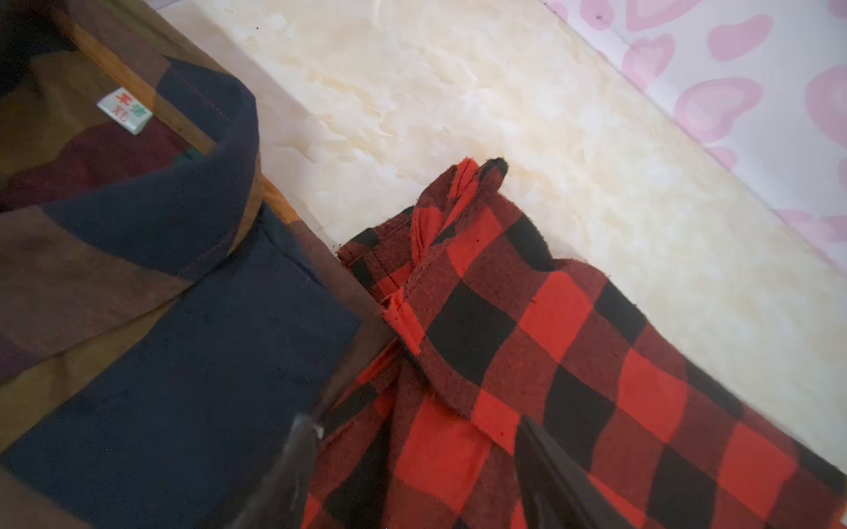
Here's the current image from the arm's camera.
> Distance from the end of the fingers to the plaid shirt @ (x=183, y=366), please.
Around 3.7 inches.
